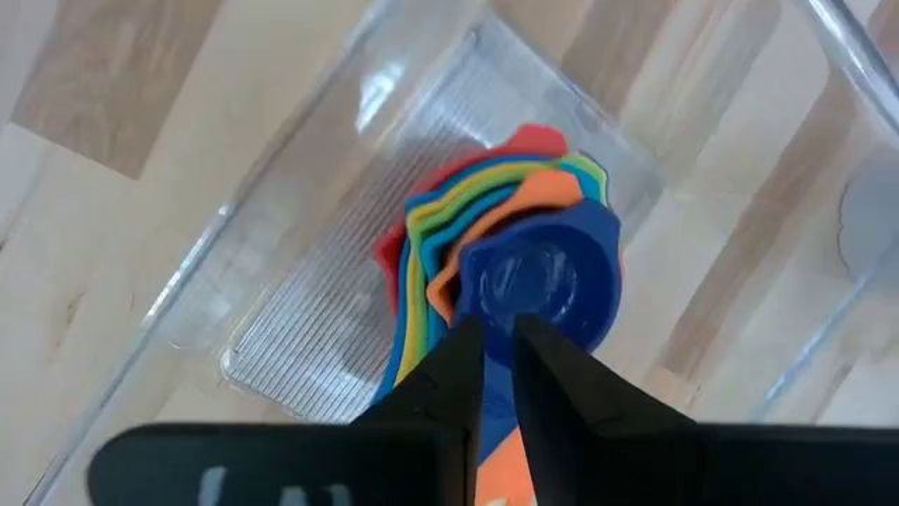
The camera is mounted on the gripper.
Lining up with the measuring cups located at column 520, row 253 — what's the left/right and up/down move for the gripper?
right: 10 millimeters, up: 6 millimeters

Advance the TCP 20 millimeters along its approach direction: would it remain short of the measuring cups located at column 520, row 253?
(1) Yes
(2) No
(1)

